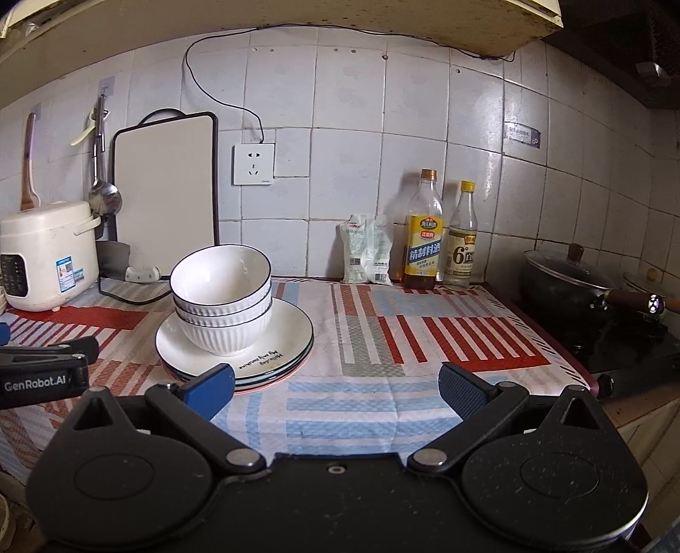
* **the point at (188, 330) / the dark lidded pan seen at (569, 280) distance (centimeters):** 67.1
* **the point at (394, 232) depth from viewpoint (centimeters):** 70.6
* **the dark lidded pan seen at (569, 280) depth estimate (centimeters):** 51.4
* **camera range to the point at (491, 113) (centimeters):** 59.0
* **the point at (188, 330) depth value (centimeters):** 33.7
